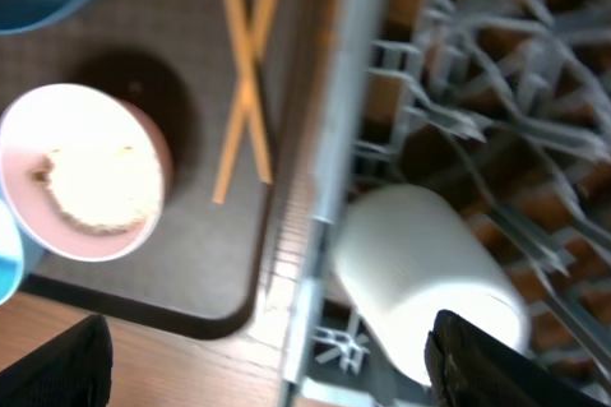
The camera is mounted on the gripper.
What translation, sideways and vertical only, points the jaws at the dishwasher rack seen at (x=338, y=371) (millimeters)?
46 mm right, then 132 mm down.
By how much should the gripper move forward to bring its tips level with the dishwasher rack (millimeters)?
115 mm.
